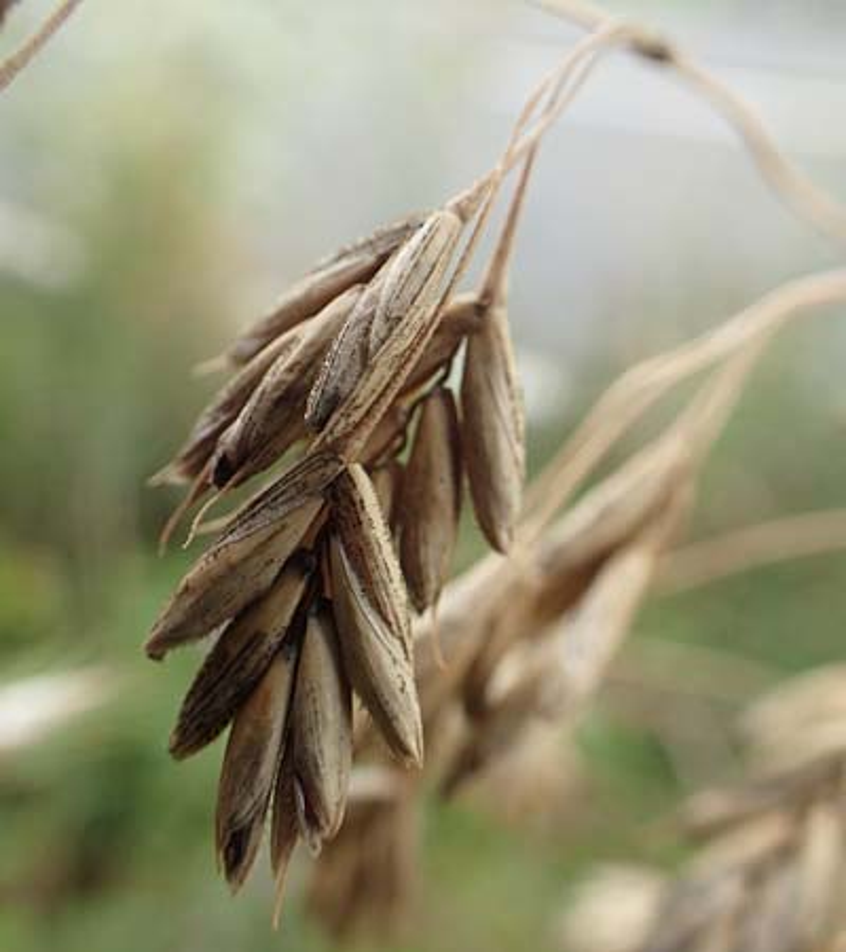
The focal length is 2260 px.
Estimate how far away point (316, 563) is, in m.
0.071
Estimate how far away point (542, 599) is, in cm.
10.7
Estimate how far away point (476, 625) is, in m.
0.100
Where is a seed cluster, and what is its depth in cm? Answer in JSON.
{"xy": [337, 525], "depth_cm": 7.0}
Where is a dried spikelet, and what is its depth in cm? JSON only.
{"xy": [493, 430], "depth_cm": 8.1}
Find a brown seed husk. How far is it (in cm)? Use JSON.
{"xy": [252, 769], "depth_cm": 6.9}
